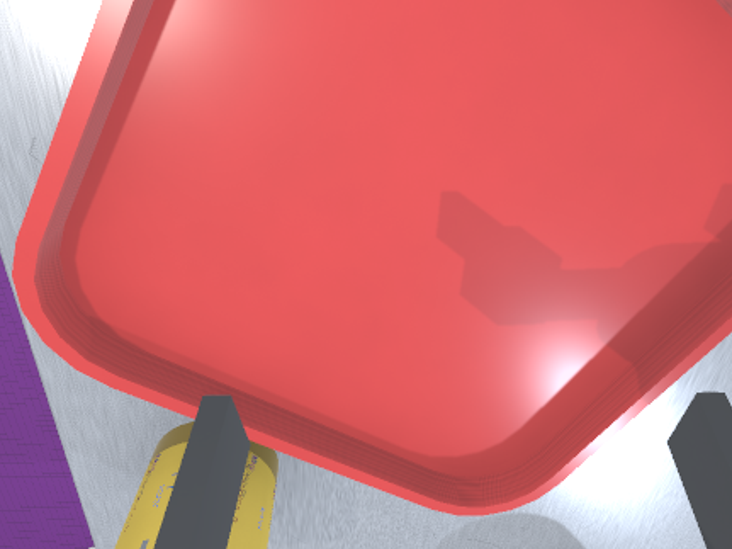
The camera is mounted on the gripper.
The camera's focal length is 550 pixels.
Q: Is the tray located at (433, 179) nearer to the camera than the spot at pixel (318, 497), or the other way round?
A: Should be the tray located at (433, 179).
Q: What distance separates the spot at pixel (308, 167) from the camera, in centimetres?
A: That's 22.7 cm.
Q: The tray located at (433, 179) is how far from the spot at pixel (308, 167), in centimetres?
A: My estimate is 5.1 cm.
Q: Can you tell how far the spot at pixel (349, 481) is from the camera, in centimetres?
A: The depth is 32.0 cm.
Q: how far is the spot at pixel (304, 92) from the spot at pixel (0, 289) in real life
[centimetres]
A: Roughly 113.6 cm in a straight line.
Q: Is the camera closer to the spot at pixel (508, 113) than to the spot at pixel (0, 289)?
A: Yes
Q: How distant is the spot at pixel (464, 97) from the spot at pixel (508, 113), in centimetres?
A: 1.9 cm or so.
